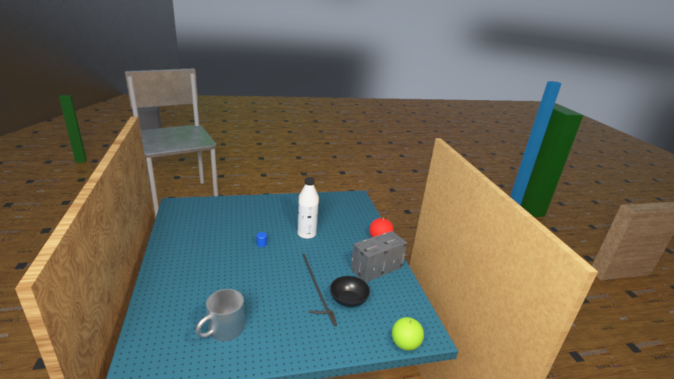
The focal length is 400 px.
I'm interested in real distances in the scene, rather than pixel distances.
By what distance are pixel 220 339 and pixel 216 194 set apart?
196.5cm

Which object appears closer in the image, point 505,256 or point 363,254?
point 363,254

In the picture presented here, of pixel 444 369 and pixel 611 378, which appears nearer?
pixel 444 369

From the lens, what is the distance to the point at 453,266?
142.0 cm

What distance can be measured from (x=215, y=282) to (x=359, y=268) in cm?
37.8

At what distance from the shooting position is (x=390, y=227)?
4.031ft

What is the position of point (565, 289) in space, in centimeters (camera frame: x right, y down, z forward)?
(52.5, 22.9, 92.8)

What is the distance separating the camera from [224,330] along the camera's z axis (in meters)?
0.864

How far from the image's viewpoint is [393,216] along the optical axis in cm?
286.3

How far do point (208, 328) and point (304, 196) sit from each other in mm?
449

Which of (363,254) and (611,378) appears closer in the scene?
(363,254)

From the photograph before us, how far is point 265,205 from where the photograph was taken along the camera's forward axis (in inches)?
54.79

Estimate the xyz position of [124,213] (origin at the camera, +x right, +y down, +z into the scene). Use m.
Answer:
(-0.562, 0.063, 1.067)

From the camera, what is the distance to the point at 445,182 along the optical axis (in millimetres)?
1456

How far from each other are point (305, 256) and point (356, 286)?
18.9cm

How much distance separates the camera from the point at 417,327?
87.7cm

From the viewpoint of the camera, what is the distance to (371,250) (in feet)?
3.484
